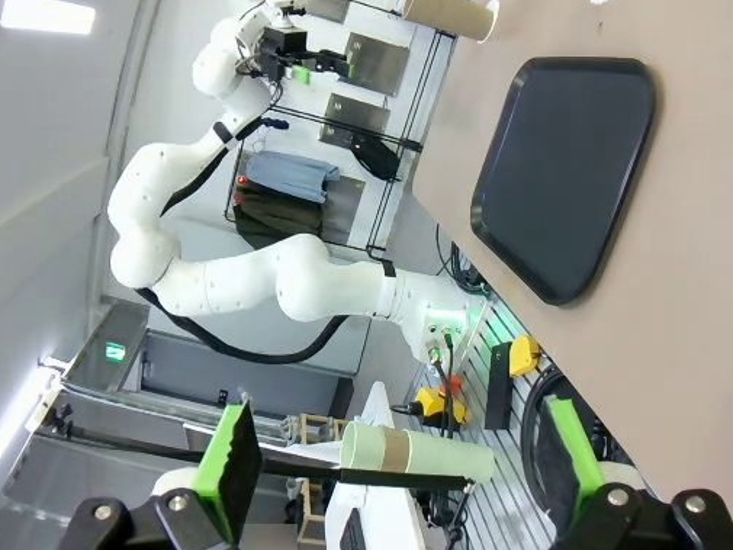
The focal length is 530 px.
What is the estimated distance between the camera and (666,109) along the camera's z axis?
0.400 m

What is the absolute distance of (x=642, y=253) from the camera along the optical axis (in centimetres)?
40.8

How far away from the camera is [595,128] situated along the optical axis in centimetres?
50.4

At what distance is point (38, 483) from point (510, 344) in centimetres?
339.5

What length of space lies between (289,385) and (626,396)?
4765 millimetres

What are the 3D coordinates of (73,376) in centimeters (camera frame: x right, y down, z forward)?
(-243.1, 84.1, 384.0)

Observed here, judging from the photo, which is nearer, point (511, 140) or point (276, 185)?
point (511, 140)

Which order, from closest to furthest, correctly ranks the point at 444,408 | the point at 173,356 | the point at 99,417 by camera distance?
the point at 444,408, the point at 99,417, the point at 173,356

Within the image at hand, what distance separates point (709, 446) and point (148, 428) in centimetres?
393.3

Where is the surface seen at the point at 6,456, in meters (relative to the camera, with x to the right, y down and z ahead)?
(-2.528, 1.267, 2.919)

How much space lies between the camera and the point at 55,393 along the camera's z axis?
3404 millimetres

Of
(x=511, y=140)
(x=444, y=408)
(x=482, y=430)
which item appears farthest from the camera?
(x=444, y=408)

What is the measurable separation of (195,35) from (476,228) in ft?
13.046

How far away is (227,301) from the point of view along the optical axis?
974 millimetres

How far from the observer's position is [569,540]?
0.079 metres

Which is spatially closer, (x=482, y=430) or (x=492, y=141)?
(x=492, y=141)

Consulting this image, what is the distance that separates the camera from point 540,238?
578mm

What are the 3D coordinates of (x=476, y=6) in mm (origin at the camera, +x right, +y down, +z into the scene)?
(200, -496, 871)

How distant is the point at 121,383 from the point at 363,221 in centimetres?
252.4

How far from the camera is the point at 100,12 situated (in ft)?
10.014

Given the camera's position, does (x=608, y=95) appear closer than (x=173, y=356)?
Yes

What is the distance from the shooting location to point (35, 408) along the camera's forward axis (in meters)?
3.242

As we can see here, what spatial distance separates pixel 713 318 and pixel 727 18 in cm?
25.2
